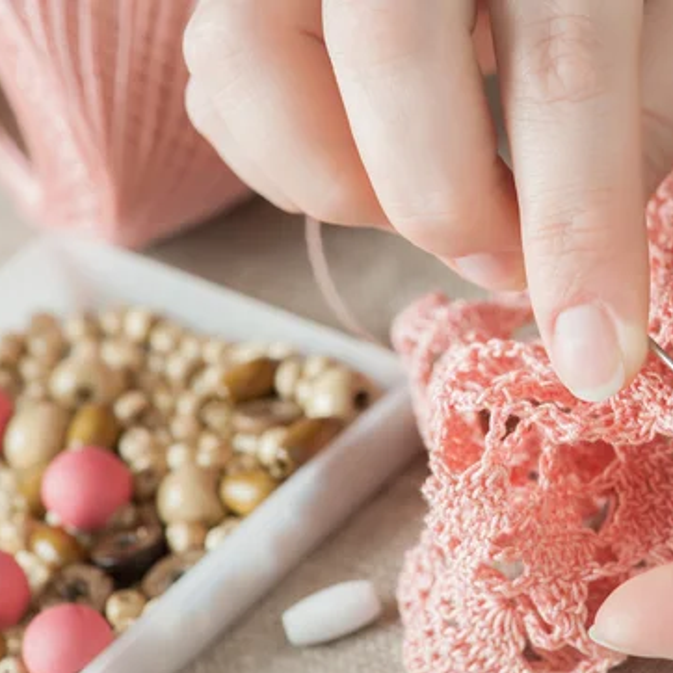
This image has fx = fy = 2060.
Tell me which of the wooden bead at pixel [84, 382] and the pink bead at pixel [64, 644] is more distant from the lens.
the wooden bead
I need the length of the oval white bead at pixel [331, 612]. Measure in centimeters.
1.3 cm
Width across the pink bead at pixel [64, 644], please. Measure in centimeters.
1.2 cm
